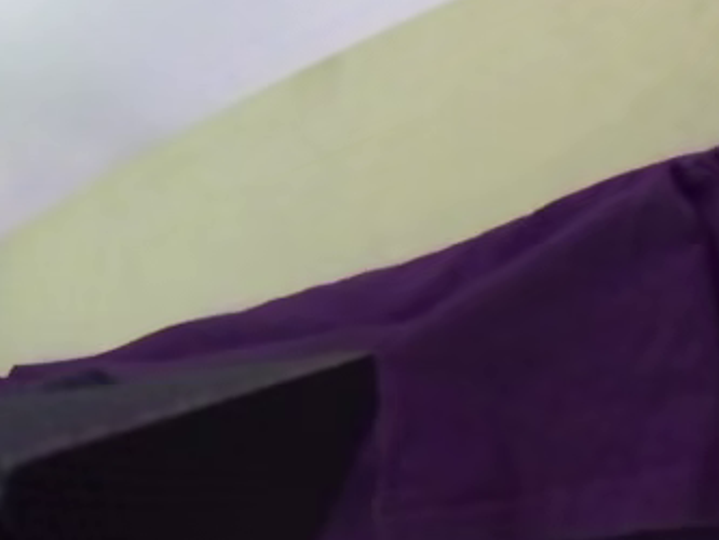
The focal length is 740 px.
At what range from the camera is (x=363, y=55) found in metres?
0.47

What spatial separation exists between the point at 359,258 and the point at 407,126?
3.18 inches

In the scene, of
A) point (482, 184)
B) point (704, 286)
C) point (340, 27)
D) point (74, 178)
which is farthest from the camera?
point (74, 178)

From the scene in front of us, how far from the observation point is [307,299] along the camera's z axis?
410 mm

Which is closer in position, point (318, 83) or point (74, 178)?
point (318, 83)

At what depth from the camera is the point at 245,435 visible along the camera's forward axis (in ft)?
0.26

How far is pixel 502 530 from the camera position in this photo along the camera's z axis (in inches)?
10.56

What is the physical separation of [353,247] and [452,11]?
0.16 m

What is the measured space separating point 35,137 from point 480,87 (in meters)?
0.65

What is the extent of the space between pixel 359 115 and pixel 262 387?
38.4 cm

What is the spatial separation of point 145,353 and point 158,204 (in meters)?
0.13

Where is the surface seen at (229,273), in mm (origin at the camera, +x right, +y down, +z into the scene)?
(-85, 3, 479)

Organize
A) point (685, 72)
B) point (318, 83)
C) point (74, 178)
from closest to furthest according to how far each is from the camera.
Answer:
point (685, 72) < point (318, 83) < point (74, 178)

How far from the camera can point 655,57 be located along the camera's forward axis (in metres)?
0.33

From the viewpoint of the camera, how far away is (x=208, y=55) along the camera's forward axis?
685 mm

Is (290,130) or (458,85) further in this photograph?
(290,130)

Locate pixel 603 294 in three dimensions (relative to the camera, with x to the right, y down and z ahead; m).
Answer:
(0.086, 0.009, 0.254)

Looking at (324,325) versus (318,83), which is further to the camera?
(318,83)

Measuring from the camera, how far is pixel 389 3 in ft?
1.98

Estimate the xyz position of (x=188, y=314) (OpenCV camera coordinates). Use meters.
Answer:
(-0.117, 0.031, 0.494)

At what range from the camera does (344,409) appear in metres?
0.10

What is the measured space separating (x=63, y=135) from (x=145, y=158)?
0.28 m

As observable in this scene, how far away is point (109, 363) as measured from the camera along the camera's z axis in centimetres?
52.0
